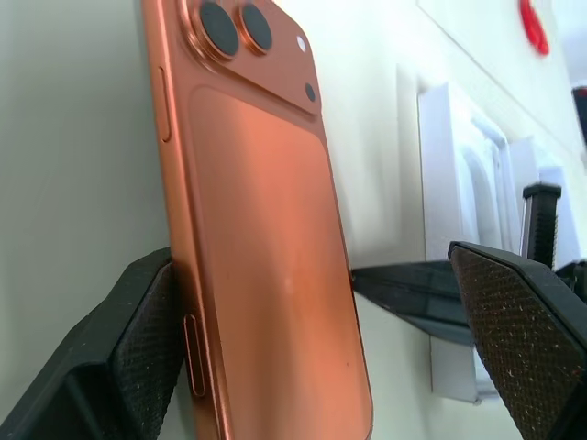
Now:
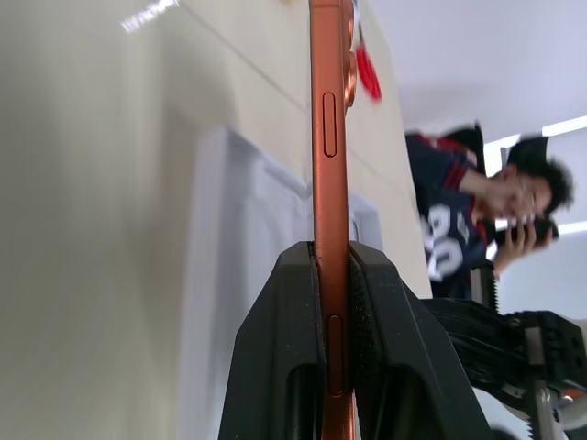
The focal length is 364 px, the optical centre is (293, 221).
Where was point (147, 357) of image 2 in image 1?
hidden
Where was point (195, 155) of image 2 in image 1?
[417, 111]
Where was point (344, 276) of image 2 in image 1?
on the gripper
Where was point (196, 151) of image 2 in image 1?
[417, 108]
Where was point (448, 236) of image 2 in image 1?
out of view
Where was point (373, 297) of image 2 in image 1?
on the gripper
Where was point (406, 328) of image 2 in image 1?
on the gripper
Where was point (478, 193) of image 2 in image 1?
out of view
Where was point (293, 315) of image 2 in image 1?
on the gripper
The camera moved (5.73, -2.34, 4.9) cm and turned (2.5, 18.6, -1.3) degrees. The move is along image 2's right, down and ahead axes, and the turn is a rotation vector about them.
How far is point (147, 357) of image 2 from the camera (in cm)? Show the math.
Match in image 1: hidden, so can't triangulate
Depth ≈ 15.0 cm
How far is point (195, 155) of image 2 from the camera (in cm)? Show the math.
Match in image 1: (417, 111)
Lens distortion: small
Corrected for the turn = (417, 111) rotated by (-2.5, -18.6, 1.3) degrees = (296, 135)
Parallax in x = 296 − 195 = 101 px
Pixels from centre = 296 − 293 = 3 px
Depth = (focal length × move right − pixels from centre × move ahead) ÷ parallax = (364 × 5.73 − 3 × 4.9) ÷ 101 = (2085.72 − 14.7) ÷ 101 = 2071.02 ÷ 101 = 20.5 cm
